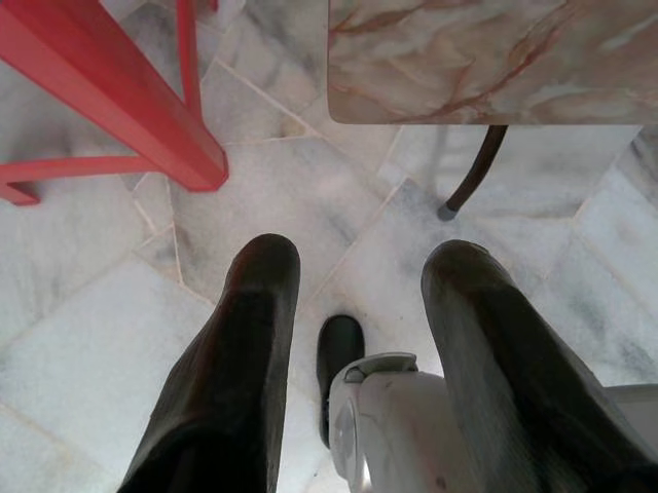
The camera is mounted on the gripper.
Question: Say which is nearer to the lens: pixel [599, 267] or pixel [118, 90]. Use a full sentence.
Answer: When pixel [599, 267] and pixel [118, 90] are compared by distance to the camera, the closer is pixel [118, 90].

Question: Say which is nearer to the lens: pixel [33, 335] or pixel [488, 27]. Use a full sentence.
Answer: When pixel [33, 335] and pixel [488, 27] are compared by distance to the camera, the closer is pixel [488, 27].

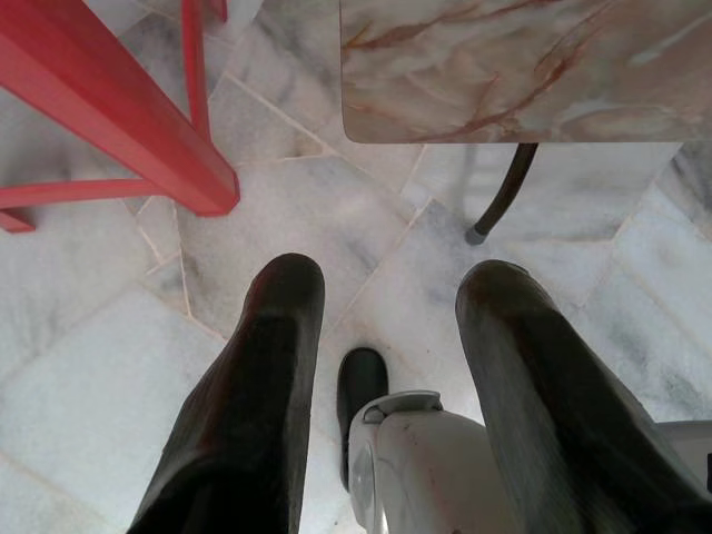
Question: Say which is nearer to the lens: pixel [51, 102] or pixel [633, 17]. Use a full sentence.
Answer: When pixel [51, 102] and pixel [633, 17] are compared by distance to the camera, the closer is pixel [633, 17].

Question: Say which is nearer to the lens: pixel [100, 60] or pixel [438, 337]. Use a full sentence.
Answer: When pixel [100, 60] and pixel [438, 337] are compared by distance to the camera, the closer is pixel [100, 60].

